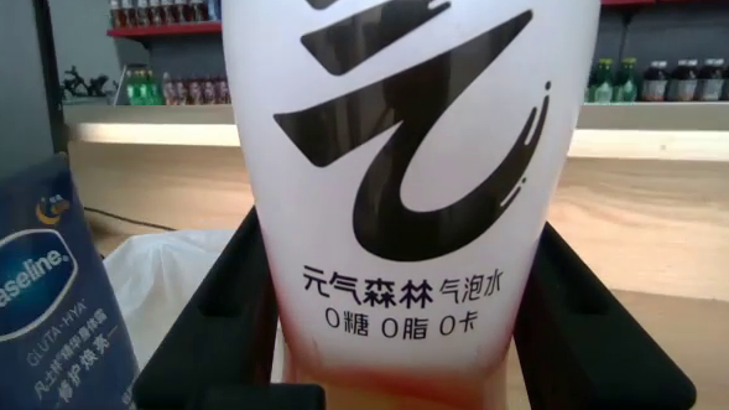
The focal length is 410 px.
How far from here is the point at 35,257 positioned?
12.5cm

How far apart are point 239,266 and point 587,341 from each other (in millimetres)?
72

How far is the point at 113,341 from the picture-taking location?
5.82 inches

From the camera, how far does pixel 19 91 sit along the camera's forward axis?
33.5 cm

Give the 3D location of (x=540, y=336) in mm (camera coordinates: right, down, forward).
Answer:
(36, 27, 83)

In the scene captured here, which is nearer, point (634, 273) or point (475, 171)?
point (475, 171)

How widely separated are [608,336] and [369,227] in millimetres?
49

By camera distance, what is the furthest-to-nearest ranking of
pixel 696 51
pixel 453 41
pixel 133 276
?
pixel 696 51 → pixel 133 276 → pixel 453 41

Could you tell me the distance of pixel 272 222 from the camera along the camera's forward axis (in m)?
0.075

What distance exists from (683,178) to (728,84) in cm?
160.7

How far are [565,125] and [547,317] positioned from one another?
0.038m

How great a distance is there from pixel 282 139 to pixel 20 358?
115mm

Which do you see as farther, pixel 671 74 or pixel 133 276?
pixel 671 74

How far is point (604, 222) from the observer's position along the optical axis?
1.194ft

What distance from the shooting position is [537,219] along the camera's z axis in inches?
2.92

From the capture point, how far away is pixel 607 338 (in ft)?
0.238

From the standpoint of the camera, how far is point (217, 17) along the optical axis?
169.2cm

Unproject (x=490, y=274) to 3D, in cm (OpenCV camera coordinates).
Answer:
(2.3, 1.3, 7.3)

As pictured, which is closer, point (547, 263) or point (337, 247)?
point (337, 247)

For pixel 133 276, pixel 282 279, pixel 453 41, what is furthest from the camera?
pixel 133 276

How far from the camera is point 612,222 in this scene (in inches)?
14.26

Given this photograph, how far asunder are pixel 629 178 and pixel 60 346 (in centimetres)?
39.9

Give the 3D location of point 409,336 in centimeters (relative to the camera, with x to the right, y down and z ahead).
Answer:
(0.9, 2.5, 7.6)
